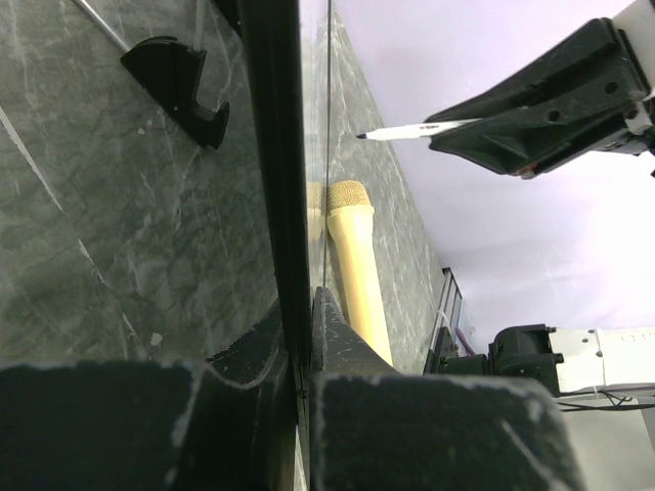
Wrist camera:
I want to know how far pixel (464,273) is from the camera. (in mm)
Roughly 807 mm from the viewpoint.

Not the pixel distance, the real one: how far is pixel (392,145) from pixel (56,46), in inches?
Approximately 22.6 in.

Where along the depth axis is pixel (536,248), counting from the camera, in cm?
Pixel (536,248) sits about 74.5 cm away.

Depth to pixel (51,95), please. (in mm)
About 193 mm from the camera.

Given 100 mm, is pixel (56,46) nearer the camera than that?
No

